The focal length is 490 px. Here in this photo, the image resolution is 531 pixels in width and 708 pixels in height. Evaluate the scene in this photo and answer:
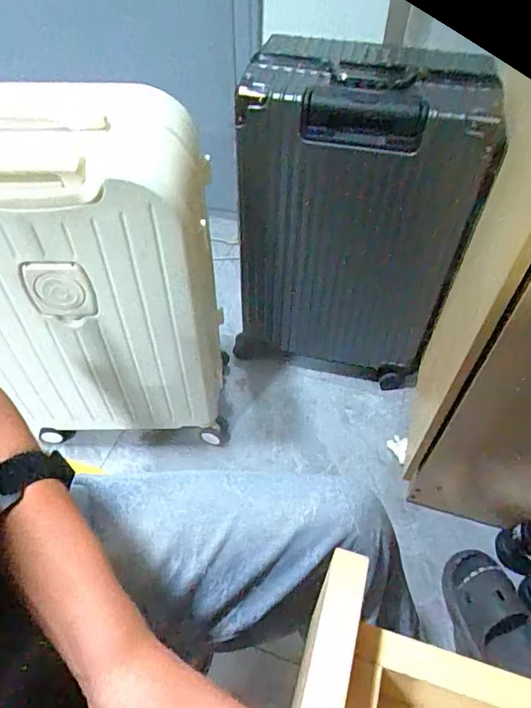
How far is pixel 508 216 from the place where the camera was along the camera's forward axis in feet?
2.702

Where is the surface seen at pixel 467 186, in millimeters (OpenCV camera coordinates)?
(350, -291, 845)

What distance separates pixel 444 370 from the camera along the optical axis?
1049 millimetres

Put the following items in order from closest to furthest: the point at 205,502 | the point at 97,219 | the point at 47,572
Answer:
the point at 47,572
the point at 205,502
the point at 97,219

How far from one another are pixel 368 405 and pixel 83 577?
948 mm

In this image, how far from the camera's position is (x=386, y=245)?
0.992m

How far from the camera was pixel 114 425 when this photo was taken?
99.0 centimetres

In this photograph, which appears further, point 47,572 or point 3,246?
point 3,246

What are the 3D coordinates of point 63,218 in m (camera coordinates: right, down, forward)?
(-0.262, -0.176, 0.633)

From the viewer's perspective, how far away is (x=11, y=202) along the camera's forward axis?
61.9cm

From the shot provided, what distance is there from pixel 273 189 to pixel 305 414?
0.505m

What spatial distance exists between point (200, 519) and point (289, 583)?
108 millimetres

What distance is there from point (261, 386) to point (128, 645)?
948 millimetres

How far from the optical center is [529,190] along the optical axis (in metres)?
0.786

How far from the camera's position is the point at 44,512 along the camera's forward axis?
0.267 m

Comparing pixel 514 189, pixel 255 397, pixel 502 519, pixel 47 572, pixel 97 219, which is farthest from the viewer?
pixel 255 397

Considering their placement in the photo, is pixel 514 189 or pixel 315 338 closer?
pixel 514 189

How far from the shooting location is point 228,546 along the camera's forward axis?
45.8cm

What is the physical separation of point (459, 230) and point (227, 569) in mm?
728

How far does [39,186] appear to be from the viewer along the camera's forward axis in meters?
0.604

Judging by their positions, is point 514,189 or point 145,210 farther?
point 514,189

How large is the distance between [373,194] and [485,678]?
2.582ft

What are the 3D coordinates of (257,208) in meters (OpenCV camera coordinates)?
(-0.015, -0.296, 0.989)
